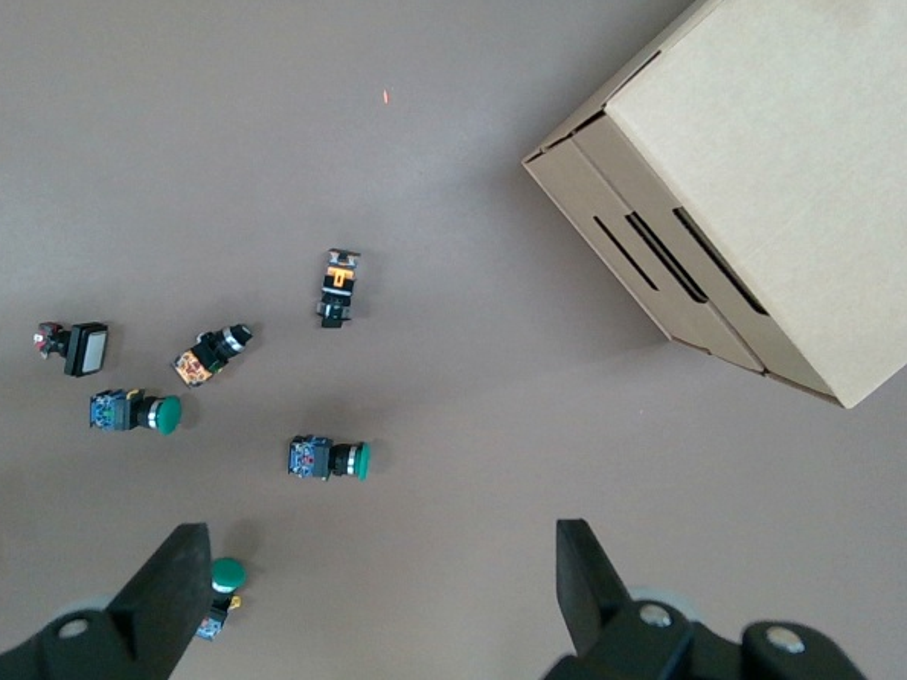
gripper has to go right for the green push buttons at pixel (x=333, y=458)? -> no
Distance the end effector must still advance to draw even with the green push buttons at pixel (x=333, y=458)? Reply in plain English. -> Around 16.4 inches forward.
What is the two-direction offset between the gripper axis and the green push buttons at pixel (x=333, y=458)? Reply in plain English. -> Move 3.0 inches left and 5.2 inches down.
